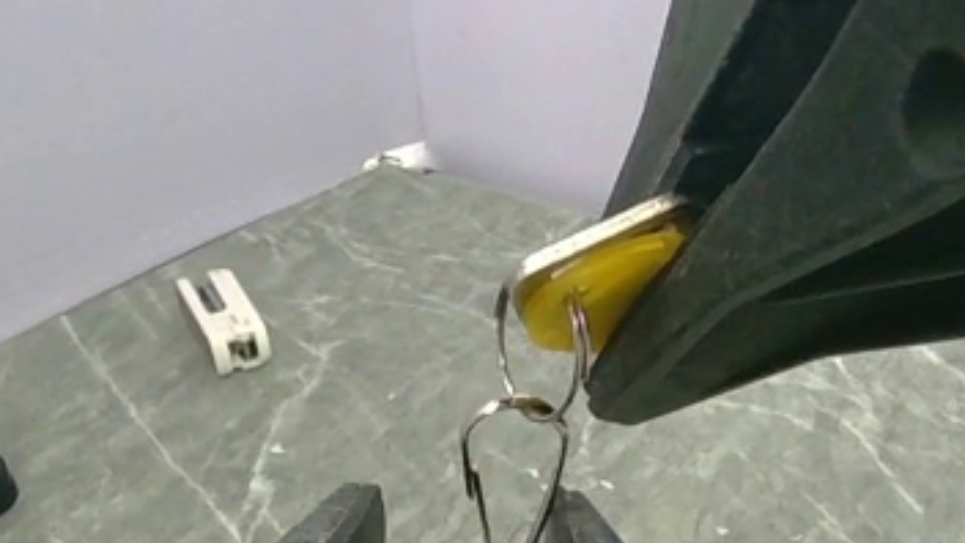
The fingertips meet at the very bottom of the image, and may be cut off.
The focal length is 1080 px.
lateral correction for the yellow key: right 0.009 metres
the yellow key camera range: 0.114 metres
